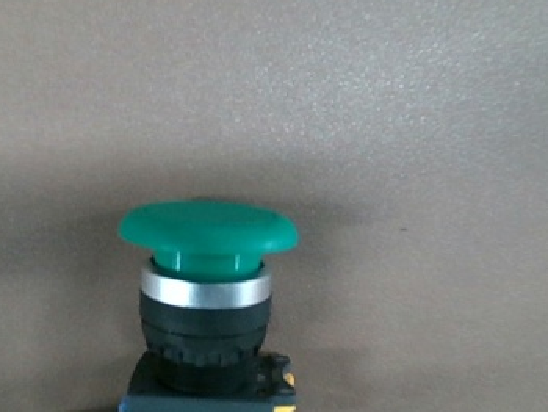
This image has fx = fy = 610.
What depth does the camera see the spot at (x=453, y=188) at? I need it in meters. 0.156 m from the camera.
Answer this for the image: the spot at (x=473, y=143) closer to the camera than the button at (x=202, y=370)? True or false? False.
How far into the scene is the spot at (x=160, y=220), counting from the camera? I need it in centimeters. The spot at (x=160, y=220) sits about 13.4 cm away.
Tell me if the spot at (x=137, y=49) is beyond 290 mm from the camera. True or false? False.
